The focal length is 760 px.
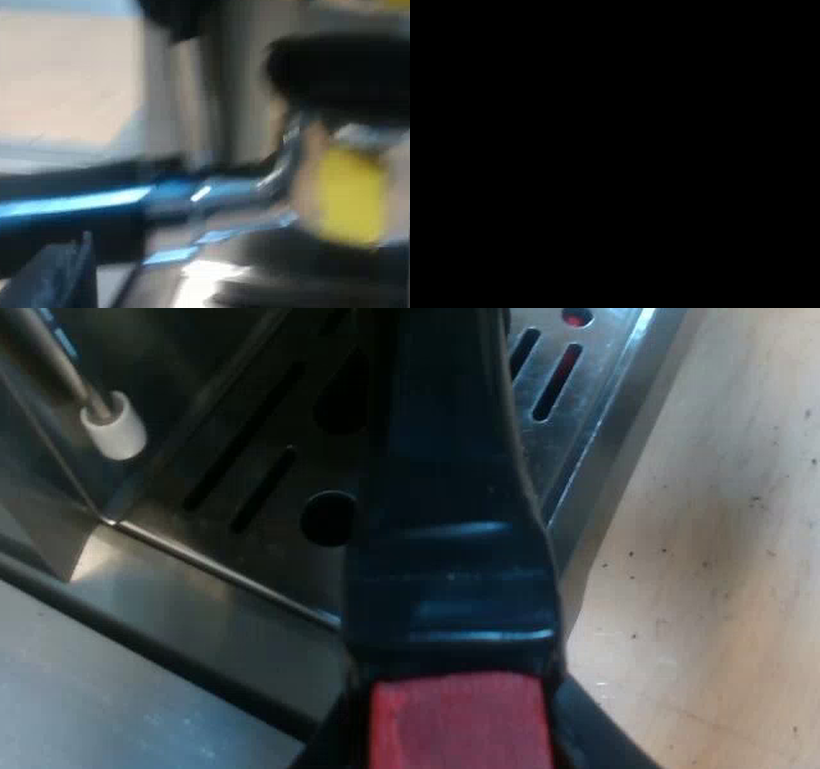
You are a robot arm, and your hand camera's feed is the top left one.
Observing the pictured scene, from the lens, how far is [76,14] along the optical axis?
2.335 ft

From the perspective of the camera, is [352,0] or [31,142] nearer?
[352,0]

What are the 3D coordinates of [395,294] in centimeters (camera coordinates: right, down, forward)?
(7.4, 5.4, 29.2)

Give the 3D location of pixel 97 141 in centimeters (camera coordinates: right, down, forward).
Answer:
(-7.2, -0.9, 51.4)

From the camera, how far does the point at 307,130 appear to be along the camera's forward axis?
17.4cm

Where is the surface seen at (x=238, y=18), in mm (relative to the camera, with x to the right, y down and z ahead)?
(11, -46, 255)

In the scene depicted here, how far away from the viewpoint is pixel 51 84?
589 millimetres

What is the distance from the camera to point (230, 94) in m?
0.271

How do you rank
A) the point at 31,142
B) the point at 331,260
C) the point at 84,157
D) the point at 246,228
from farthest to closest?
the point at 31,142
the point at 84,157
the point at 331,260
the point at 246,228

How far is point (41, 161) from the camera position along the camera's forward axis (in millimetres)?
452

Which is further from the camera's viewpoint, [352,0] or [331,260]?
[331,260]

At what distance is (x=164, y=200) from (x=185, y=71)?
9.0 centimetres

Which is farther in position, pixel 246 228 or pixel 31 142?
pixel 31 142

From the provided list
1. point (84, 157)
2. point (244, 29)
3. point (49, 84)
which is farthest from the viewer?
point (49, 84)

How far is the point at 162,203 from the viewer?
182 millimetres

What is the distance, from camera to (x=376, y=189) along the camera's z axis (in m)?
0.169

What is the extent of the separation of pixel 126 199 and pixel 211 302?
0.422 feet

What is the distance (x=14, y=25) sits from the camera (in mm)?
696

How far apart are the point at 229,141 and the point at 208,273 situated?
6.2cm

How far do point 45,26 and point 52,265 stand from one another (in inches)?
24.19

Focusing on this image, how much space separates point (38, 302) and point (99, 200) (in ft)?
0.275

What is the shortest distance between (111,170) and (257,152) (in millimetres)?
103

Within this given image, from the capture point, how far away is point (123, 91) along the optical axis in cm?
57.2
